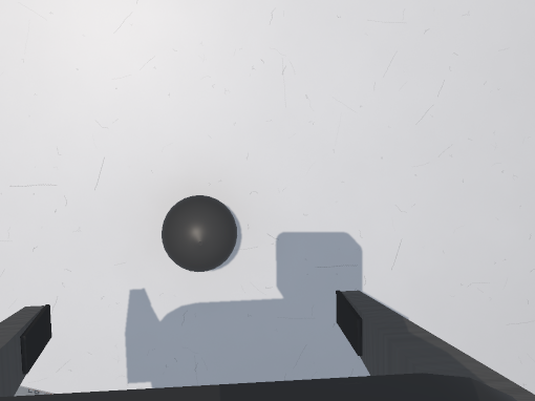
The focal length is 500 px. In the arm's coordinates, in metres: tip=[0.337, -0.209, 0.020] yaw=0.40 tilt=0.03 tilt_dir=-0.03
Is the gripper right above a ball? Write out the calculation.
Ball: at (199, 233)
Spot straight below the gripper: (192, 242)
Error right in the image: about 0.004 m
Error up in the image: about 0.005 m
Image right, in the arm's axes = (cos(yaw), sin(yaw)) = (cos(0.40), sin(0.40)) = (0.921, 0.389)
Image up, in the arm's axes = (-sin(yaw), cos(yaw)) = (-0.389, 0.921)
Move = error right * image right + error up * image up = 0.004 * (0.921, 0.389) + 0.005 * (-0.389, 0.921) = (0.002, 0.006) m
New position = tip + move = (0.337, -0.209) + (0.002, 0.006) = (0.339, -0.203) m
Length of the move = sqrt(0.002^2 + 0.006^2) = 0.006 m
Lined up (within 0.02 m)? 0.006 < 0.02, so yes
